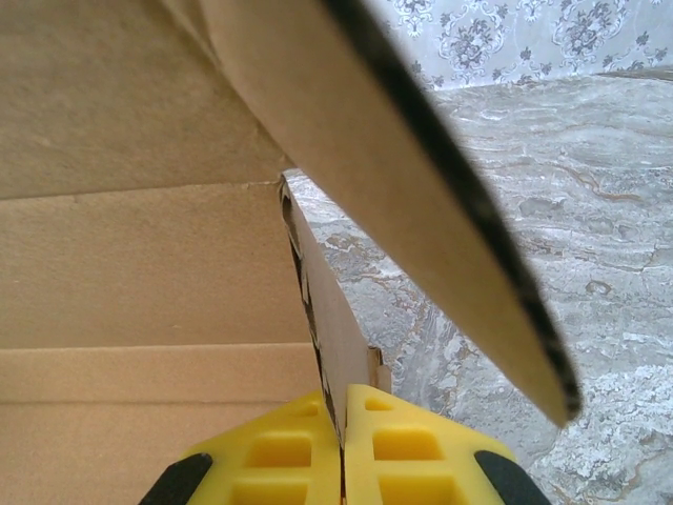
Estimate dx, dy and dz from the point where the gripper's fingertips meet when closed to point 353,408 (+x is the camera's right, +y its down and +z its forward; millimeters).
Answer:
(2, -5, -14)

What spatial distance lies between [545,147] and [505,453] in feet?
1.158

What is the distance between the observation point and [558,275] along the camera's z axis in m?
0.271

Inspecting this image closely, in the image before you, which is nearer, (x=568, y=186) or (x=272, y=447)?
(x=272, y=447)

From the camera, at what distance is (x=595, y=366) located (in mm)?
229

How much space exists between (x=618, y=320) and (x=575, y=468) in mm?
95

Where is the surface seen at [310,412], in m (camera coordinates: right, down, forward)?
(-0.005, 0.031, 0.080)

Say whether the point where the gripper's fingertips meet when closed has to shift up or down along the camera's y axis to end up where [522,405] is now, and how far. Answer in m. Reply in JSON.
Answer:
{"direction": "down", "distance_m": 0.047}

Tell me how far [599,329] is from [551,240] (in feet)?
0.239

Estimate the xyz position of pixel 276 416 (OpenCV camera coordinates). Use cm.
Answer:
(-1.2, 3.1, 7.7)

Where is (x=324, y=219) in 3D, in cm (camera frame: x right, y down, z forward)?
(-1.1, -2.7, 33.7)

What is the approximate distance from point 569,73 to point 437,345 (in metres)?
0.377

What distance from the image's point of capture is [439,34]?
42.3 cm

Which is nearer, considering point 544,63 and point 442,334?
point 442,334

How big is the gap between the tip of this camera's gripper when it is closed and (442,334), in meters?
0.175

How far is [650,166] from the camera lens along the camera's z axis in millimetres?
323

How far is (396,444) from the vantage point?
72 mm

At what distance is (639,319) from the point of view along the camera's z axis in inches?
9.56

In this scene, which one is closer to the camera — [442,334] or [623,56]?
[442,334]

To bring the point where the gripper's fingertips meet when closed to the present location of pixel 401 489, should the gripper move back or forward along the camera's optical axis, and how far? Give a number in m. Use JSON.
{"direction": "back", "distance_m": 0.034}

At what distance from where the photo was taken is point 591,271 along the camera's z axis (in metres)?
0.269

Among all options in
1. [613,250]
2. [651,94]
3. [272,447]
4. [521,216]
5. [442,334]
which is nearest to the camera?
[272,447]

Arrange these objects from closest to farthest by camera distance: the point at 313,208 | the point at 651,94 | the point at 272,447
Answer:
the point at 272,447 → the point at 313,208 → the point at 651,94

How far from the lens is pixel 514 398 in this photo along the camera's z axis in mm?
224

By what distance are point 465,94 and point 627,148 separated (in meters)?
0.161

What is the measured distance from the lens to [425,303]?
0.272m

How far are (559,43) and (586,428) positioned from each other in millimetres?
392
